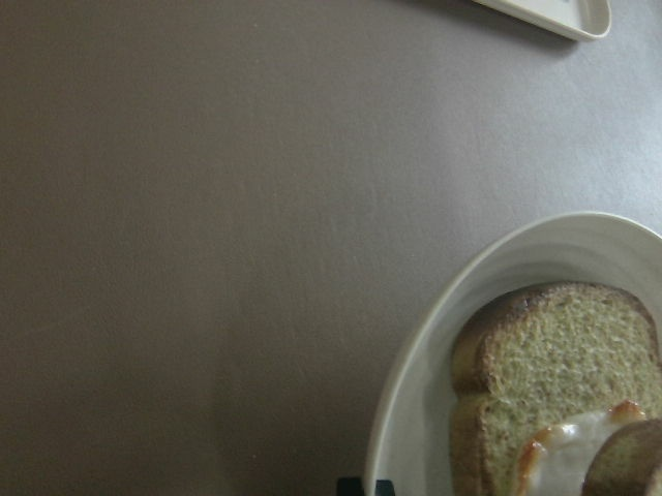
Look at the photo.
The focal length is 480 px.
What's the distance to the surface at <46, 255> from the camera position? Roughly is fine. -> 17 cm.
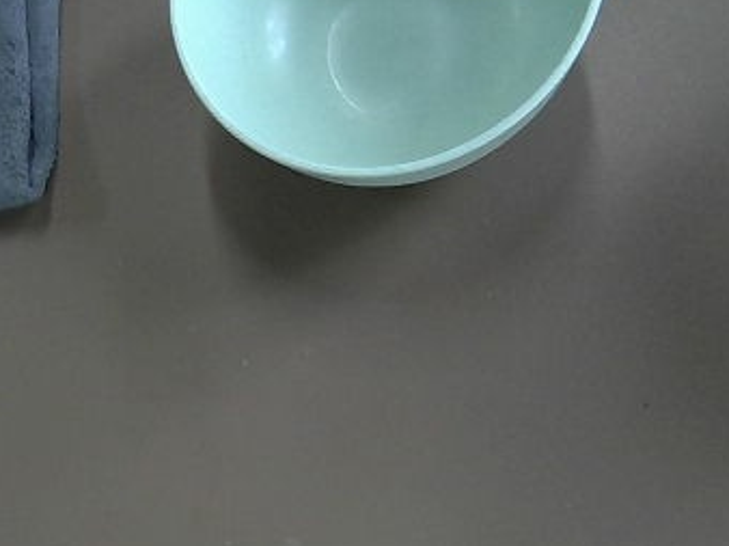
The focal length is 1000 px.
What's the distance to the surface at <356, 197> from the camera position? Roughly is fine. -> 36 cm.
